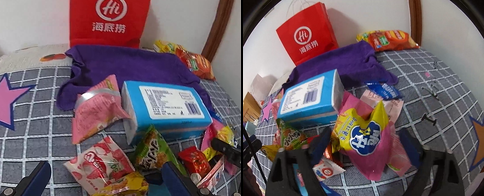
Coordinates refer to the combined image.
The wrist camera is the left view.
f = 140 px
Input: Please report the distance between the lens and the blue box located at (x=164, y=107). In metres, please.
Output: 0.19
Input: Which is closer: the yellow packet located at (x=124, y=193), pixel (x=38, y=24)?
Output: yellow packet located at (x=124, y=193)
Input: Which has the larger depth value, pixel (x=84, y=131) or pixel (x=96, y=22)?
Output: pixel (x=96, y=22)
Input: Distance of pixel (x=89, y=144) from the lens? In metres, please.
Output: 0.19
